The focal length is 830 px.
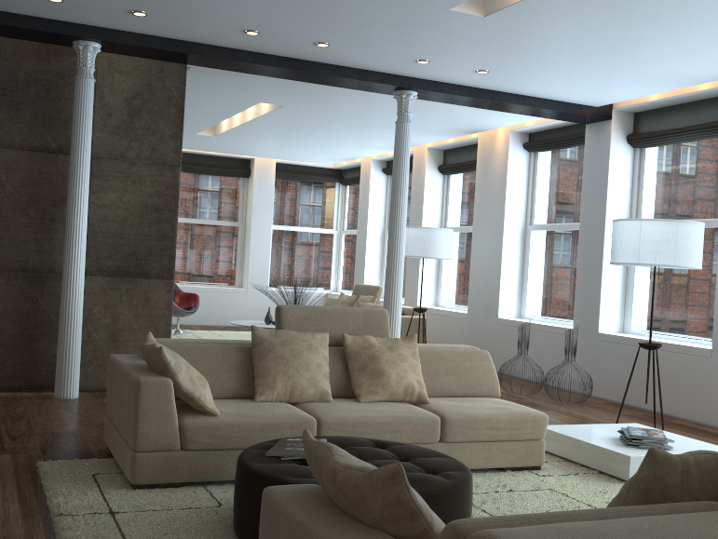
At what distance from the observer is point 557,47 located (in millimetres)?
6471

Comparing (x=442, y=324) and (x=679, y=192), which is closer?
(x=679, y=192)

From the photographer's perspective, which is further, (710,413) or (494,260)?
(494,260)

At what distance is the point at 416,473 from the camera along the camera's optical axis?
3.50m

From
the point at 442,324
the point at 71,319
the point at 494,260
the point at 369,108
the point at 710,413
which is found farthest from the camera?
the point at 442,324

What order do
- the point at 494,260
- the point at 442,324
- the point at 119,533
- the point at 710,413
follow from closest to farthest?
the point at 119,533
the point at 710,413
the point at 494,260
the point at 442,324

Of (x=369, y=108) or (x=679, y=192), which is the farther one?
(x=369, y=108)

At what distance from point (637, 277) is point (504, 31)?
3694 mm

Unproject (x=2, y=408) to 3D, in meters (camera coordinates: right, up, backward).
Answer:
(-2.65, -1.03, -6.02)

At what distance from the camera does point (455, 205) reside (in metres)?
12.1

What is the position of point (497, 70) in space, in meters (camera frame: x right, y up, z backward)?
(1.21, 1.74, -7.28)

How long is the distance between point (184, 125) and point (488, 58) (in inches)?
219

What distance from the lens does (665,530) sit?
181 centimetres

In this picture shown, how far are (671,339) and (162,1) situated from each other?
572 centimetres

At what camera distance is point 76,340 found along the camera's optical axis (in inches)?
260

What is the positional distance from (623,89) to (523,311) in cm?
345

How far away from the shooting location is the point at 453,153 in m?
12.1

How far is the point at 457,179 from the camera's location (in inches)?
475

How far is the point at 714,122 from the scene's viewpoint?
779 cm

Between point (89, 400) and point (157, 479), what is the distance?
2656mm

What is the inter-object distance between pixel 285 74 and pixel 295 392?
3.56m

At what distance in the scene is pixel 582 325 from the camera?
29.3ft

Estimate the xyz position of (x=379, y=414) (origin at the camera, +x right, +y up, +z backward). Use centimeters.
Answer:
(12, -83, -475)
